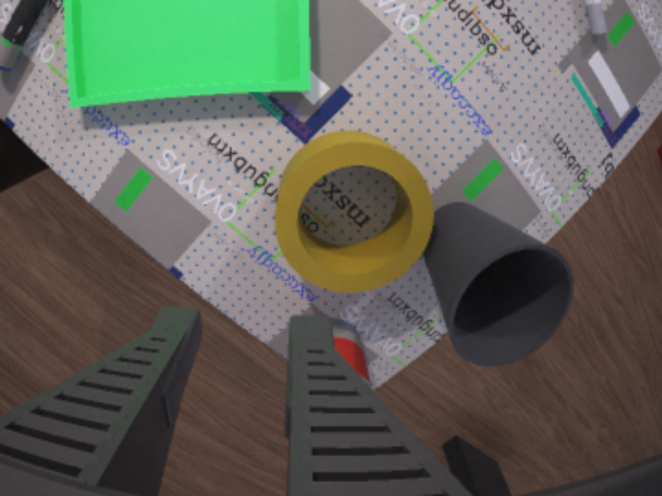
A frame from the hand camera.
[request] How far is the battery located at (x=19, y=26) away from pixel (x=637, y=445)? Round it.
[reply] 9 ft
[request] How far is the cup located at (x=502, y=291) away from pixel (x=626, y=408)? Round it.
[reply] 6 ft
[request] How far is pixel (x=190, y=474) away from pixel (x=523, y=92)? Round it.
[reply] 6 ft
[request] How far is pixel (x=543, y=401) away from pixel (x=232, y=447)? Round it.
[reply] 4 ft
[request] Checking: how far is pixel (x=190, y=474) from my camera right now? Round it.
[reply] 5 ft
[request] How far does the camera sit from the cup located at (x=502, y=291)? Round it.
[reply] 1 ft
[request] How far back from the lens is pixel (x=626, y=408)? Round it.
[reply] 5 ft
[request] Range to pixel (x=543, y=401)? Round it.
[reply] 5 ft
